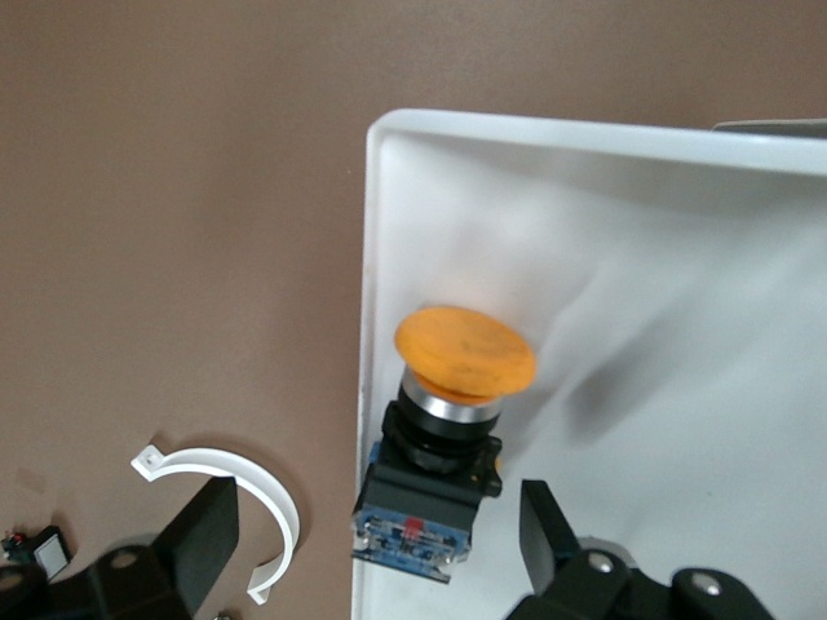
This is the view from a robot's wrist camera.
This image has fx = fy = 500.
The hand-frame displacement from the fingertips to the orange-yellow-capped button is 2.9 cm right, 4.2 cm up and 1.5 cm forward.
